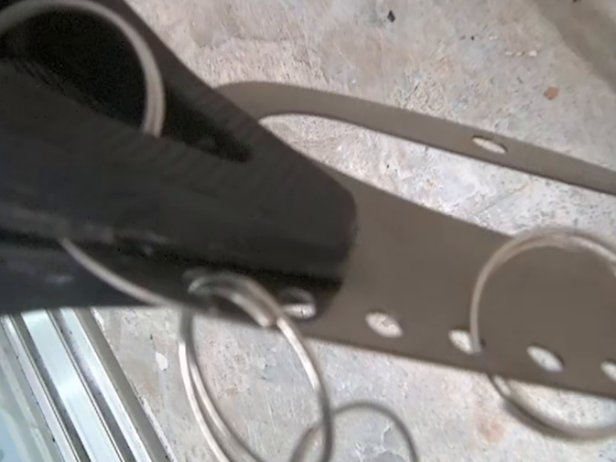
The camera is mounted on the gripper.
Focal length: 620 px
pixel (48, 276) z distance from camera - 6.8 cm
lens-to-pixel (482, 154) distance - 18.1 cm
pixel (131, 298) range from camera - 7.2 cm
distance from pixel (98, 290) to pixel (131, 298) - 0.4 cm
